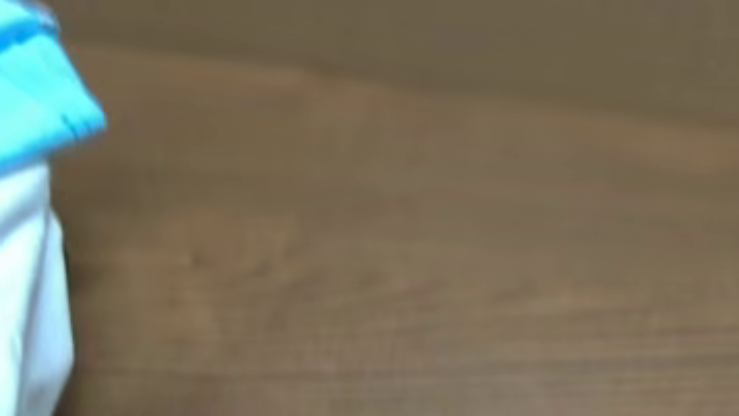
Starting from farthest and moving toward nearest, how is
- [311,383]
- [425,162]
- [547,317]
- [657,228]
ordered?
[425,162] → [657,228] → [547,317] → [311,383]

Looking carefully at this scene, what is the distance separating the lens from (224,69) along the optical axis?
56.0 cm

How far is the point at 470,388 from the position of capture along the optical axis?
1.002ft

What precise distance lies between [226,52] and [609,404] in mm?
416

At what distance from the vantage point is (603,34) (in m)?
0.538

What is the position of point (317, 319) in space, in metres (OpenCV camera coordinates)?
(-0.025, 0.056, 0.334)

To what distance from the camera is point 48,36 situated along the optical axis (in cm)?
29.7

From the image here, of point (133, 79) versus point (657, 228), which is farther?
point (133, 79)

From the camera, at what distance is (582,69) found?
0.556m

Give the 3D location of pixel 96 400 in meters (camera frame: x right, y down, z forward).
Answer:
(-0.113, 0.080, 0.285)

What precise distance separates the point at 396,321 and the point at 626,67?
1.121ft

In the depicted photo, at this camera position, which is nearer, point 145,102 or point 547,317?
point 547,317

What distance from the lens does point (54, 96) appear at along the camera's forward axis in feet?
0.923

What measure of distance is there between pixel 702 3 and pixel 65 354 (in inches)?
19.96

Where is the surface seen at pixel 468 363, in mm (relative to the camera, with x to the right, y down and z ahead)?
(48, 75, 318)

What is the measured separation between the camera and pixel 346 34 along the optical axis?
0.556 metres

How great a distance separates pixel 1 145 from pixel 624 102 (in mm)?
475

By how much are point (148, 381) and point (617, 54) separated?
0.441 m

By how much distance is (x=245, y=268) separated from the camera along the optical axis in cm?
36.3

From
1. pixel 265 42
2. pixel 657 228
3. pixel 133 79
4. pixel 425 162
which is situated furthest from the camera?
pixel 265 42

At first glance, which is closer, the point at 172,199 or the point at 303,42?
the point at 172,199

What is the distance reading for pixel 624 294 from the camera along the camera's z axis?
0.370 metres

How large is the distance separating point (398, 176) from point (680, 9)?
275 millimetres
